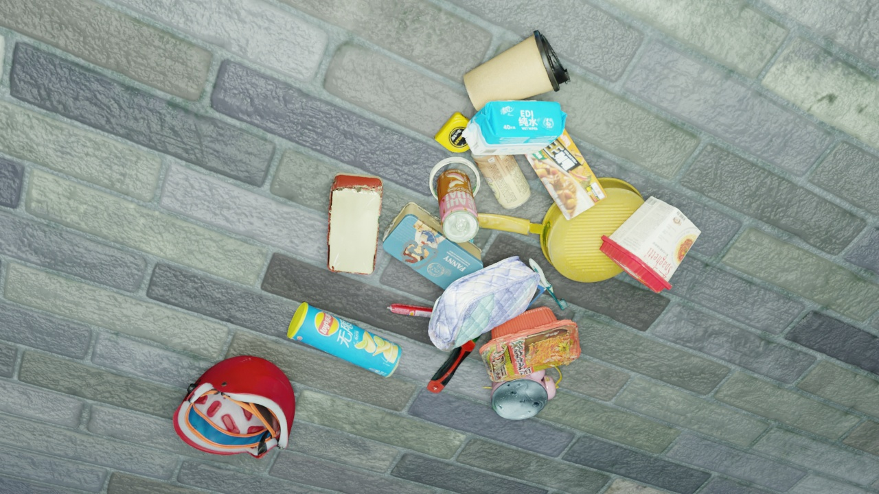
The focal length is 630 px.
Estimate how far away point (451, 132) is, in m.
0.993
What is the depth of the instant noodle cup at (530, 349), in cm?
120.2
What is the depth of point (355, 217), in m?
1.024
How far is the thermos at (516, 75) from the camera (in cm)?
93.5
